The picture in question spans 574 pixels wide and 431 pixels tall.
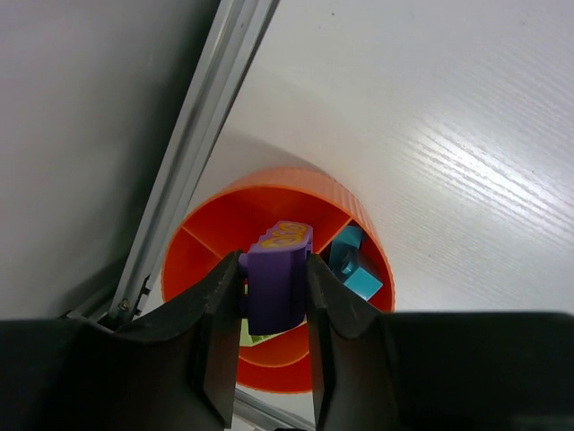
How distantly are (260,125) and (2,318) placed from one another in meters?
0.275

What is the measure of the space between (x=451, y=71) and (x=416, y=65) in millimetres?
25

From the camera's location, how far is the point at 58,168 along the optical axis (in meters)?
0.274

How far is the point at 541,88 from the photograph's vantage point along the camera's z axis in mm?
248

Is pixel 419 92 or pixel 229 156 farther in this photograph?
pixel 229 156

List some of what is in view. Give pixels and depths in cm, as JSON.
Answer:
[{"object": "purple lego", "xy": [276, 283], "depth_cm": 12.5}, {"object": "metal rail", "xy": [193, 153], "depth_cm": 33.1}, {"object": "orange bowl", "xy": [216, 225], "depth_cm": 23.4}]

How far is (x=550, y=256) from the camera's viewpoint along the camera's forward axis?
0.282 m

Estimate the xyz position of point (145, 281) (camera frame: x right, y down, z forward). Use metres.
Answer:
(-0.151, 0.068, 0.364)

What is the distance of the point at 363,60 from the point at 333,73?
0.078 feet

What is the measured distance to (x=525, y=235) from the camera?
0.280m

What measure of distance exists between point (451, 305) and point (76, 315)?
39.0cm

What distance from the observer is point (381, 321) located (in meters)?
0.035

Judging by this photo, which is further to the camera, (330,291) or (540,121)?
(540,121)

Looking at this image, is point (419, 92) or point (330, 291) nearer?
point (330, 291)

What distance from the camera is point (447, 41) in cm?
24.8

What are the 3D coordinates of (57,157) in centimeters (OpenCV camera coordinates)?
(-17.8, -4.5, 26.6)

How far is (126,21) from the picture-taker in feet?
0.852

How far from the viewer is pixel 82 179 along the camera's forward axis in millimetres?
312
